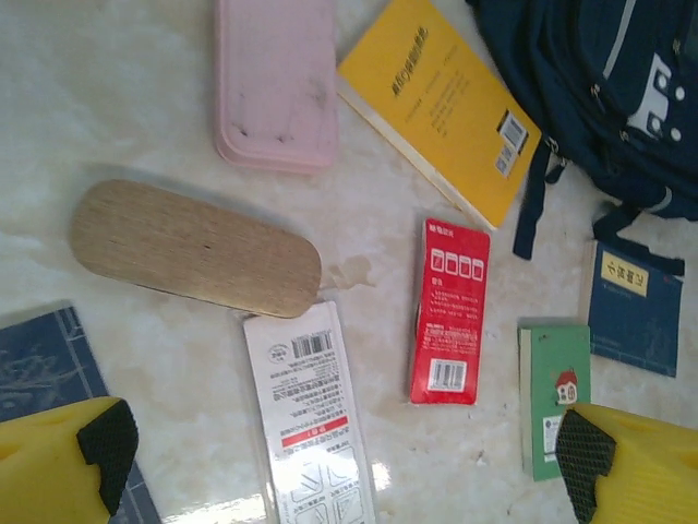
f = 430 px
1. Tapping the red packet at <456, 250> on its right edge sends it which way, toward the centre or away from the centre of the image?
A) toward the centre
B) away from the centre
A
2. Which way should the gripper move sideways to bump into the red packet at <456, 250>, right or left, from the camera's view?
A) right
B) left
A
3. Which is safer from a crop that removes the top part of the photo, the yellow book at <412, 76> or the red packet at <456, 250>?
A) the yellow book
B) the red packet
B
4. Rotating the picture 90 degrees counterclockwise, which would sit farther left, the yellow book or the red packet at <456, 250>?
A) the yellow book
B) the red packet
A
